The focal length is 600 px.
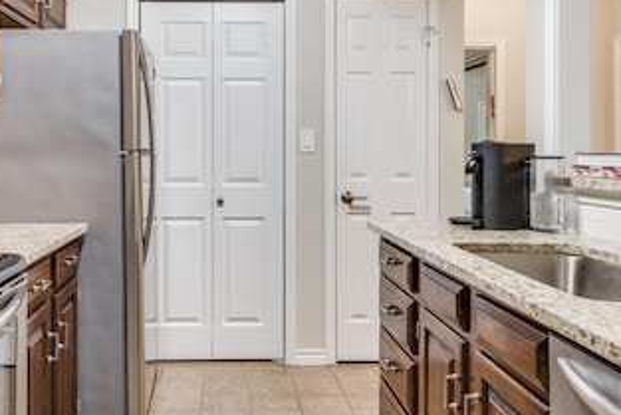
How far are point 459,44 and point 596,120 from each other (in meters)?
1.88

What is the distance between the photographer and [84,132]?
2.22 metres

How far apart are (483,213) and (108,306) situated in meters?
1.46

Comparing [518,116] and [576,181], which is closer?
[576,181]

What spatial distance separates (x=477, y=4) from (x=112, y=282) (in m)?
3.47

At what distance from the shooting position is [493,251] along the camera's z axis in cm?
193

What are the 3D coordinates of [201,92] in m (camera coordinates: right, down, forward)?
(-0.62, -0.65, 3.25)

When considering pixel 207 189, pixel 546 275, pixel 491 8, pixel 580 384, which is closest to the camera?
pixel 580 384

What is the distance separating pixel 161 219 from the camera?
3.29 meters

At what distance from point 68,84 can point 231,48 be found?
124 centimetres

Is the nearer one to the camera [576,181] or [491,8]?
[576,181]

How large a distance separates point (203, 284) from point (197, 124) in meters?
0.91

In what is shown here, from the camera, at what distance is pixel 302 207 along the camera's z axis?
3346 millimetres

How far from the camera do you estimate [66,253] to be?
6.85ft

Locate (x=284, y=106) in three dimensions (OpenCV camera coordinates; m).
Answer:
(-0.16, -0.57, 3.31)

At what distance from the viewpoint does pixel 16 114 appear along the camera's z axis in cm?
219

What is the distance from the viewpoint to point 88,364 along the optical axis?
232 centimetres

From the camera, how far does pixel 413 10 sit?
3.38m

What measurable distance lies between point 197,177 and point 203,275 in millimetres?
550

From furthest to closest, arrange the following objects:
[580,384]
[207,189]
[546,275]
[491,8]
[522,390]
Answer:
[491,8] → [207,189] → [546,275] → [522,390] → [580,384]

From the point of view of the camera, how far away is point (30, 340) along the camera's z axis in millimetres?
1785

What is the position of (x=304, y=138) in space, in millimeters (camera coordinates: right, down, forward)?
(-47, -391, 3309)
